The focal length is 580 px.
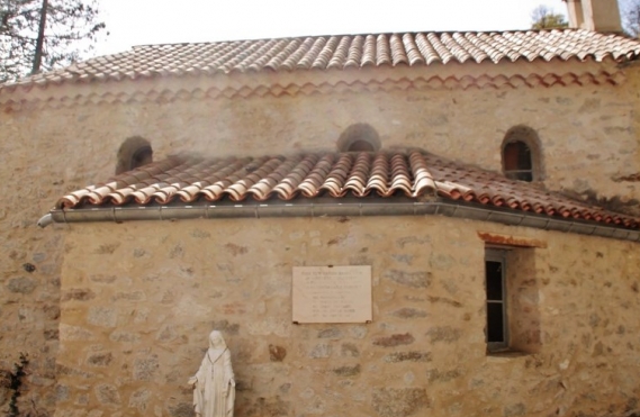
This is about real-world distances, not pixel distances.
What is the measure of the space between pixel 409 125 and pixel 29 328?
6371mm

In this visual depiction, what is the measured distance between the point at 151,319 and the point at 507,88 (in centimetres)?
606

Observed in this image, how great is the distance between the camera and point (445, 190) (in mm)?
6080

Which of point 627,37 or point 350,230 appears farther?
point 627,37

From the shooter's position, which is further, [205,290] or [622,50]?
[622,50]

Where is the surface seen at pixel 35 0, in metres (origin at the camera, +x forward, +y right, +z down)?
(19.62, -9.49, -6.95)

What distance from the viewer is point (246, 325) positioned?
242 inches

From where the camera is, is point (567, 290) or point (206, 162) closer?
point (567, 290)

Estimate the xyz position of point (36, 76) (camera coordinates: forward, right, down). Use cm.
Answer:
(982, -473, -220)

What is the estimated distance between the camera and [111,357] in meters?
6.32

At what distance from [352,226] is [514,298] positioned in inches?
94.8

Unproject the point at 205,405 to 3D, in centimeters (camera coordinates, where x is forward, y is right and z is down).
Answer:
(576, -112, 193)

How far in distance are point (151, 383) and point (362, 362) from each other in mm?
2266

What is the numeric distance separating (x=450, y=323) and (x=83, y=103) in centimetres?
668

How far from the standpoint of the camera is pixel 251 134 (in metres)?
8.90

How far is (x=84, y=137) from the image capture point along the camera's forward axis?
9238mm

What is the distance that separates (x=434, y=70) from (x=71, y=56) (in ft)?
50.1

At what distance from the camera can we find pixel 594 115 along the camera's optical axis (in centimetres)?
866

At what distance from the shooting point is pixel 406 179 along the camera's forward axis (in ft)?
21.0

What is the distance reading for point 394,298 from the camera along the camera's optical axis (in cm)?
596

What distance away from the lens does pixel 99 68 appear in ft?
32.9
